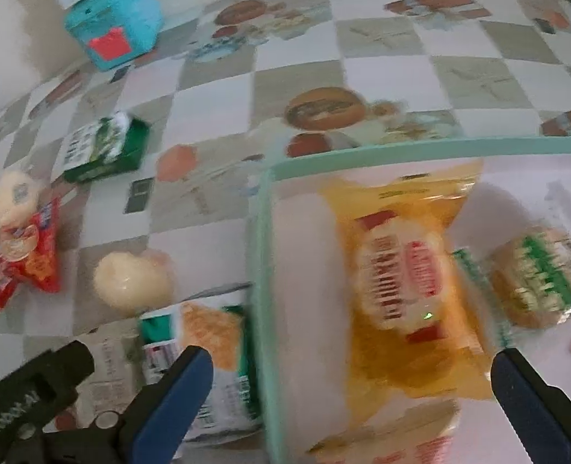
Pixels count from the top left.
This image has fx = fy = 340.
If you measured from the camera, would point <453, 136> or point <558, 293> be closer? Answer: Point <558, 293> is nearer the lens.
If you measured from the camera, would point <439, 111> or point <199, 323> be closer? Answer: Point <199, 323> is nearer the lens.
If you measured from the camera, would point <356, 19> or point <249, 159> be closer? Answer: Point <249, 159> is nearer the lens.
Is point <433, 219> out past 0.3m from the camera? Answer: Nope.
